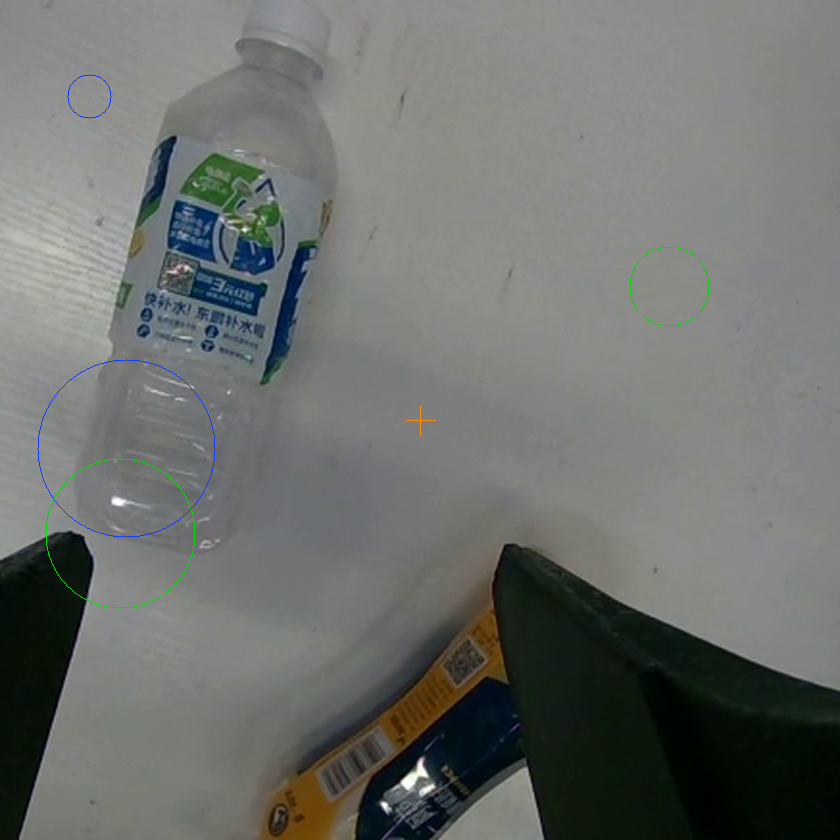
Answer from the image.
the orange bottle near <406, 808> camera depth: 0.310m.
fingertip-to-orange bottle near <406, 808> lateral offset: 0.042m to the right.
